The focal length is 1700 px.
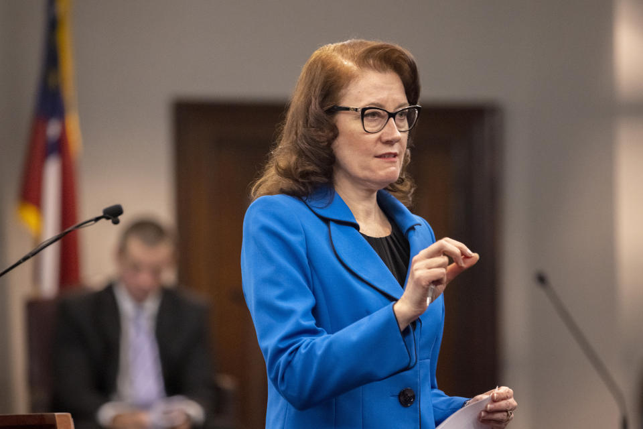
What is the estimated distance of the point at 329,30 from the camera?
36.5ft

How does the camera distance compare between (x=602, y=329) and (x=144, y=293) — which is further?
(x=602, y=329)

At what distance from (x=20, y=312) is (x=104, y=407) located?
119 inches

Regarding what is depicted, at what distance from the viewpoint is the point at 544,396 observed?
11180mm

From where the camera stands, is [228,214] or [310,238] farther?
[228,214]

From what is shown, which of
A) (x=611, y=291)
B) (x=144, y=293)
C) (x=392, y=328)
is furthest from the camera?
(x=611, y=291)

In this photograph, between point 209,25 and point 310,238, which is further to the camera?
point 209,25

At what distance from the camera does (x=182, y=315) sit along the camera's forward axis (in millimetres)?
7766

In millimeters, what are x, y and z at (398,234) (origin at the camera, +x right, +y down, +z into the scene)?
(149, 38, 3291)

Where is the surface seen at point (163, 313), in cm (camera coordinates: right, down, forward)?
(-72, 45, 767)

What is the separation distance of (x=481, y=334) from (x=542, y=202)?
1033mm

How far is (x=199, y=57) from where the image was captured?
1075 cm

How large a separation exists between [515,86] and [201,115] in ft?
7.35

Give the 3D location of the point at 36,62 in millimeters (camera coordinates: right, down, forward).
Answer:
(-1739, -930, 10352)

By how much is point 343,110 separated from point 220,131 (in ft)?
26.7

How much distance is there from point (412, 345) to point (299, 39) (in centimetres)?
838

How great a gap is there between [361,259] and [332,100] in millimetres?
312

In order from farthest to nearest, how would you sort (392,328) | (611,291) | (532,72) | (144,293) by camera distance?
(532,72) > (611,291) > (144,293) > (392,328)

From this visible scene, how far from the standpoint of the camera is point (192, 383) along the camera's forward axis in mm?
7562

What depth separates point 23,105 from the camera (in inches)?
400

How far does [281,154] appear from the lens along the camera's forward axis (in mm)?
3264

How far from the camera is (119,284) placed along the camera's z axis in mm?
7672

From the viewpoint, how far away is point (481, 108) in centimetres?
1167
